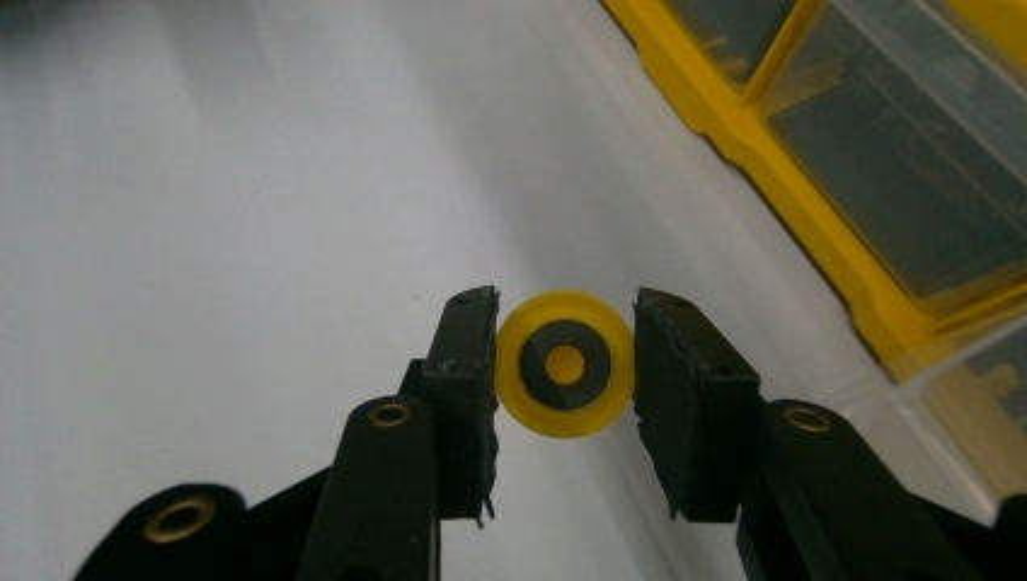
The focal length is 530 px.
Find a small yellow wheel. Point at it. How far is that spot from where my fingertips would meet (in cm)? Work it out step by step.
Where the fingertips would meet: at (554, 321), depth ≈ 11.2 cm
Small yellow wheel: at (565, 352), depth ≈ 8.7 cm
Forward = object depth − fingertip depth = 8.7 − 11.2 = -2.5 cm
Right of the fingertips ≈ 0.0 cm
Down from the fingertips ≈ 0.4 cm
Distance = √(forward² + right² + down²) = √((-2.5)² + 0.0² + 0.4²) = 2.5 cm
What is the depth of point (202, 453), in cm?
19.7
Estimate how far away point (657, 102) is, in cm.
27.2
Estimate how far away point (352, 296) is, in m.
0.22
